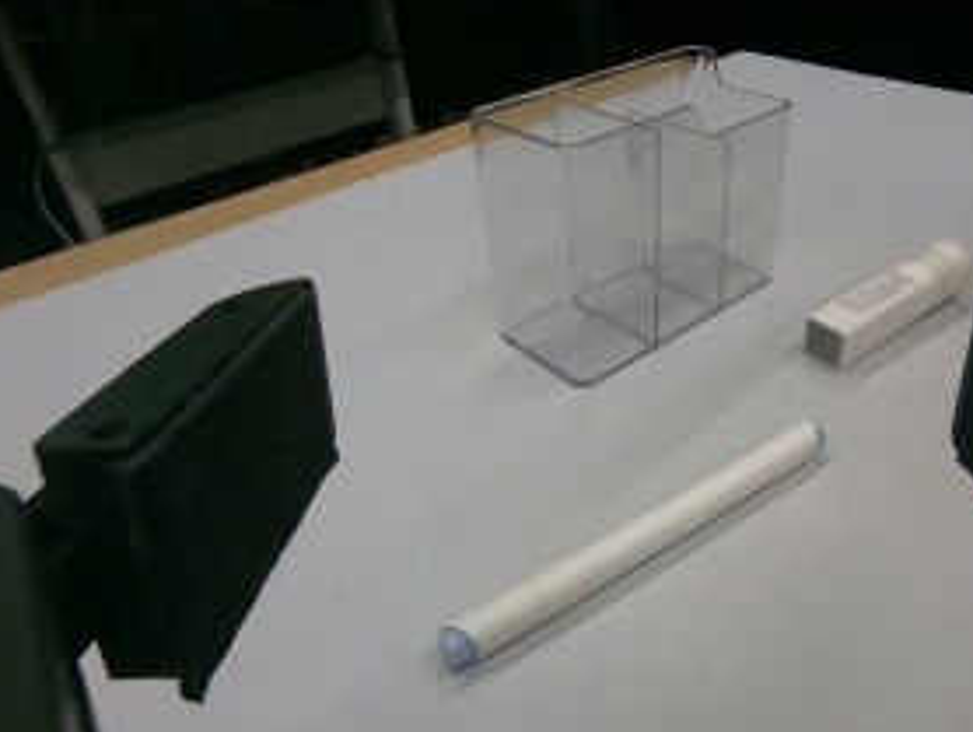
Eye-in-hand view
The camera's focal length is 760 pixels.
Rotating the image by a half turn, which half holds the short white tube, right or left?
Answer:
left
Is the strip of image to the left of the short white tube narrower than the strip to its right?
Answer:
no
